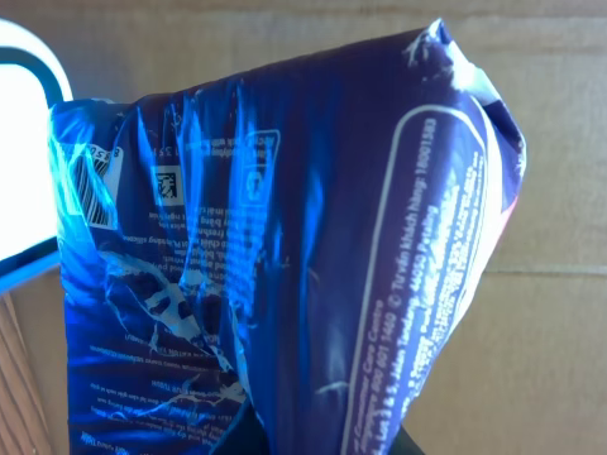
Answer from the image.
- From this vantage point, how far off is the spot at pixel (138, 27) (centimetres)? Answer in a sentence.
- Relative to the camera, the spot at pixel (138, 27) sits at a depth of 21.4 cm.
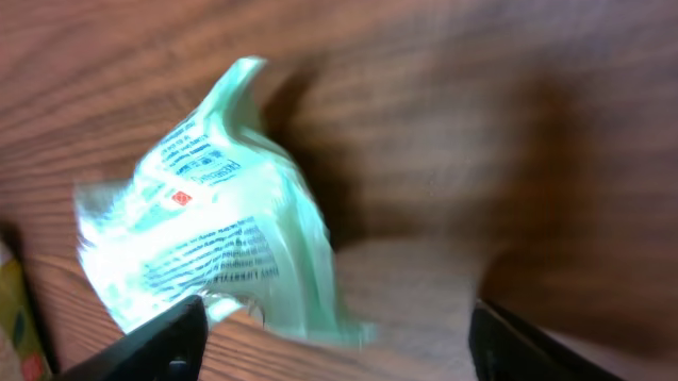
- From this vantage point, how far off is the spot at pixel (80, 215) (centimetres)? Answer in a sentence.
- Relative to the camera, the spot at pixel (80, 215) sits at a depth of 17.8 cm.
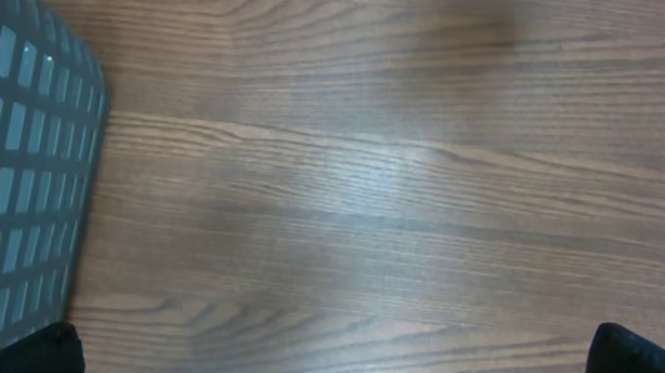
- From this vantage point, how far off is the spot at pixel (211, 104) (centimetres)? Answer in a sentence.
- Relative to the camera, the spot at pixel (211, 104) sits at a depth of 43.3 cm.
